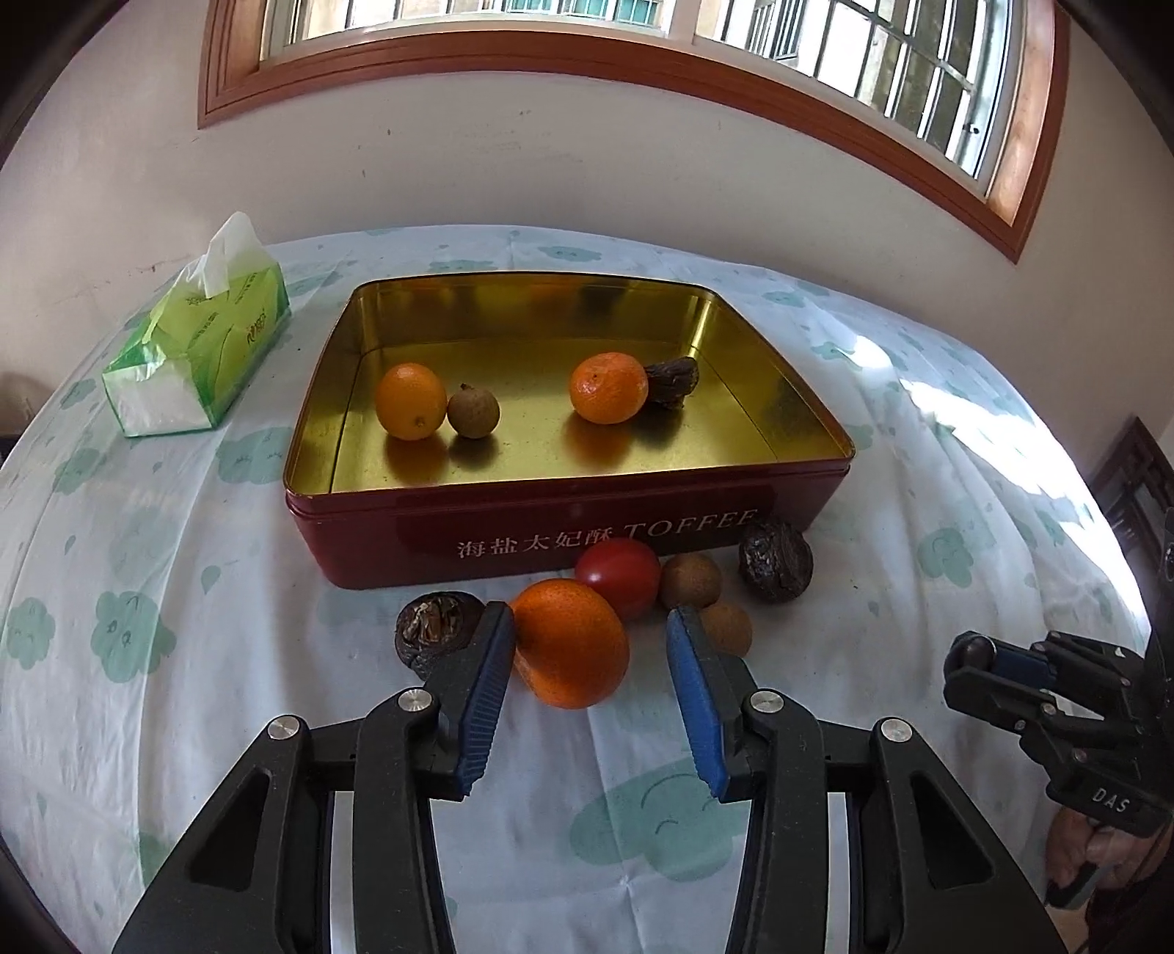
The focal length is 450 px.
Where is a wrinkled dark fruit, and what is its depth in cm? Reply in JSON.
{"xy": [673, 381], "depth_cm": 23.6}
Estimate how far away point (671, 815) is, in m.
0.119
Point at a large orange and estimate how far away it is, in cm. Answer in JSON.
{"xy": [571, 643], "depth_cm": 11.5}
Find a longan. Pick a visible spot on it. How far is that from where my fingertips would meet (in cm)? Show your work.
Where the fingertips would meet: at (589, 615), depth ≈ 13.1 cm
Longan: at (474, 412), depth ≈ 20.5 cm
Ahead = object depth − fingertip depth = 20.5 − 13.1 = 7.4 cm
Right of the fingertips ≈ -5.4 cm
Down from the fingertips ≈ -7.5 cm
Total distance = √(ahead² + right² + down²) = √(7.4² + (-5.4)² + (-7.5)²) = 11.8 cm
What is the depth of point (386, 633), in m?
0.146
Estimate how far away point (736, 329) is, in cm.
26.1
